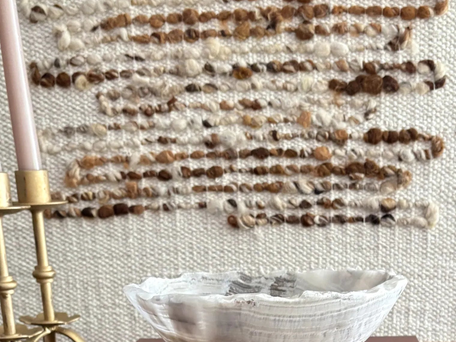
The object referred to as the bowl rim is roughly 0.200 m long.
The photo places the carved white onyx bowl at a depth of 0.587 m.
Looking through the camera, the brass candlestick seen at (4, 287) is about 0.687 m away.
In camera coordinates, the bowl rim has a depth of 0.585 m.
